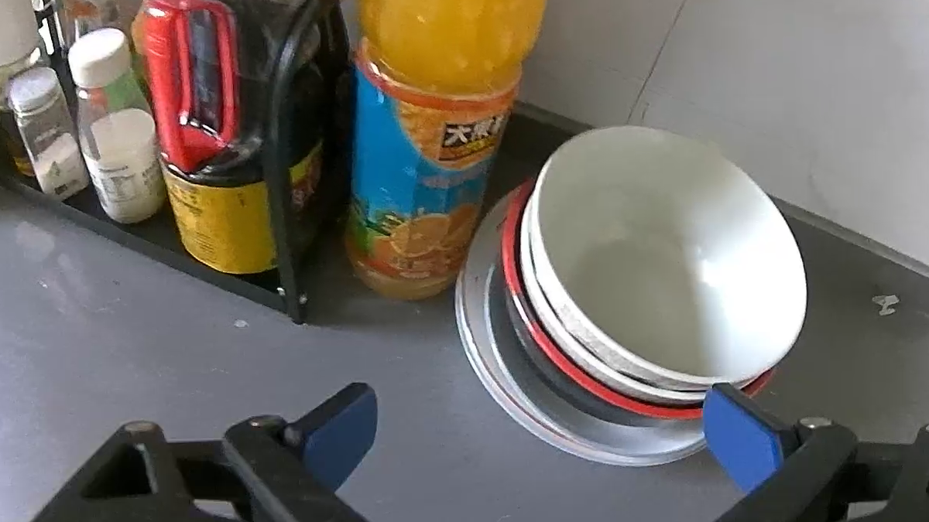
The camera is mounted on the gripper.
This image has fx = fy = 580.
Input: 200 millimetres of clearance, enough for the white bowl at 666,259? (yes/no)
Output: Yes.
Input: So how far away from us is the white bowl at 666,259 in this picture? In millimeters, please.
Output: Approx. 369 millimetres.
Input: how far apart the white bowl at 666,259 and the black rack at 287,273
In millimeters, please.
Output: Approx. 242 millimetres.
Input: camera to the black rack at 287,273 distance pls
In millimeters, please.
Output: Approx. 334 millimetres.
